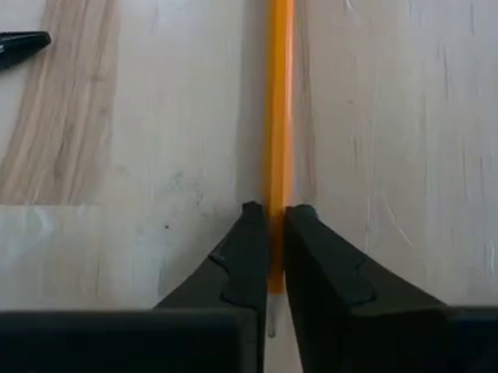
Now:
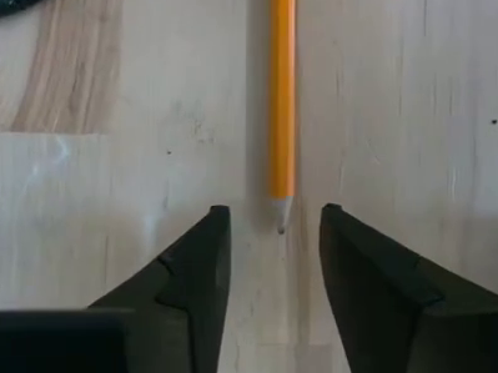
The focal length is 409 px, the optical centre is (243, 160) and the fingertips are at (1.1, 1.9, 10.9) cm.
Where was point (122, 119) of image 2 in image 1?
[114, 189]
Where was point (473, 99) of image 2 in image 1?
out of view
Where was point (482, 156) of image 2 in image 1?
out of view
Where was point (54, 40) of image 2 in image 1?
[40, 101]
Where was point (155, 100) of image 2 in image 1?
[151, 168]
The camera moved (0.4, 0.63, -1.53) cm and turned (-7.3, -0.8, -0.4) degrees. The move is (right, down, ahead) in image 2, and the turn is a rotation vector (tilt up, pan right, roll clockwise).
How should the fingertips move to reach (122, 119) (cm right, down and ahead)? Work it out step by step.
Same point in image 1: (114, 189)
Lens distortion: small
With the camera's turn undone = (114, 189) rotated by (7.3, 0.8, 0.4) degrees = (120, 136)
Parallax in y = 136 - 119 = 17 px
Pixels from centre = 136 - 160 = -24 px
Depth = (focal length * move down - pixels from centre * move ahead) / parallax = (409 * 0.63 - (-24) * (-1.53)) / 17 = (257.67 - 36.72) / 17 = 220.95 / 17 = 13.0 cm
Right of the camera = (x - centre x) * depth / focal length = (122 - 243) * 13.0 / 409 = -3.8 cm
Down from the camera = (y - centre y) * depth / focal length = (119 - 160) * 13.0 / 409 = -1.3 cm
Offset = (right, down, depth) - fingertips = (-3.8, -1.3, 13.0) - (1.1, 1.9, 10.9) = (-4.9, -3.2, 2.1) cm
Between the fingers? no
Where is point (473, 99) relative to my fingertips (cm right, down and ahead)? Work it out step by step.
Same point in image 1: out of view, so can't triangulate
Estimated depth ~ 13.5 cm
Right of the camera = (x - centre x) * depth / focal length = (473 - 243) * 13.5 / 409 = 7.6 cm
Down from the camera = (y - centre y) * depth / focal length = (99 - 160) * 13.5 / 409 = -2.0 cm
Offset = (right, down, depth) - fingertips = (7.6, -2.0, 13.5) - (1.1, 1.9, 10.9) = (6.5, -3.9, 2.6) cm
Between the fingers? no
